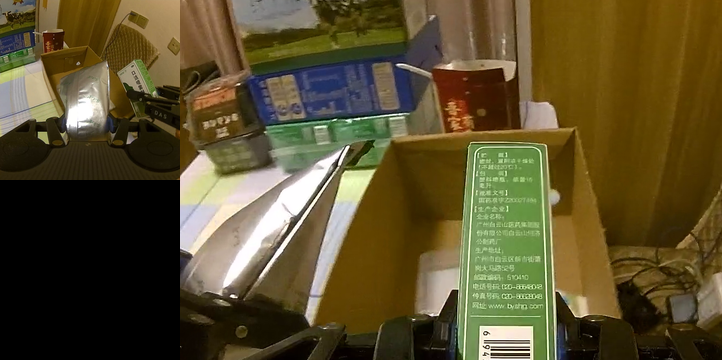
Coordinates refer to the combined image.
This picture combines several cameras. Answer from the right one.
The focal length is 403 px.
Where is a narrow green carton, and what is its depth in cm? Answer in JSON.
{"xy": [506, 242], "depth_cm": 12.0}
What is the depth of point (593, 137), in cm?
81.5
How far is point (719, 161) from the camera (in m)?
0.853
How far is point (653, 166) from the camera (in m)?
0.863
